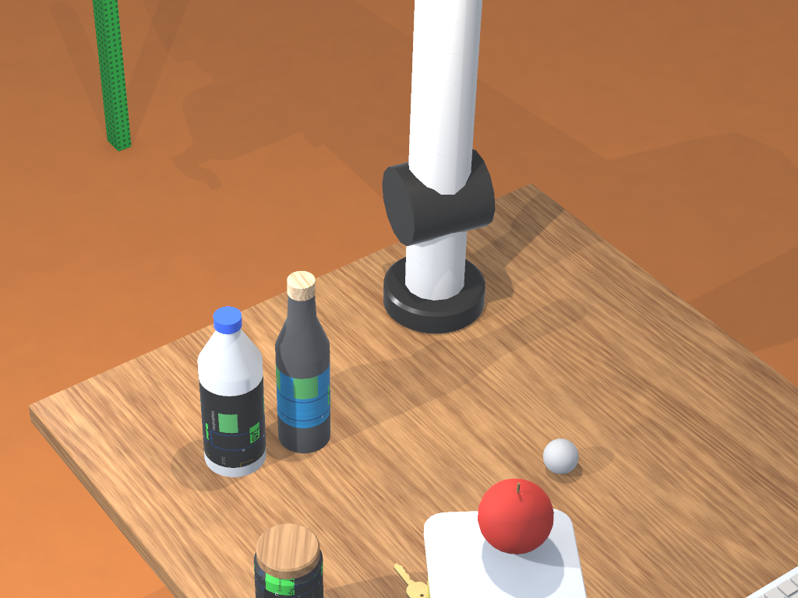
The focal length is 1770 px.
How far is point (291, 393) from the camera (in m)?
1.947
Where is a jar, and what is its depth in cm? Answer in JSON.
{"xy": [288, 563], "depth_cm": 172.0}
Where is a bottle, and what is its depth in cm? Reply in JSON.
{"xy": [231, 398], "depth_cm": 189.5}
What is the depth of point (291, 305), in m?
1.888
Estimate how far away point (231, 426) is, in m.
1.922
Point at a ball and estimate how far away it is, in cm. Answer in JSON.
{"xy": [560, 456], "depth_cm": 196.1}
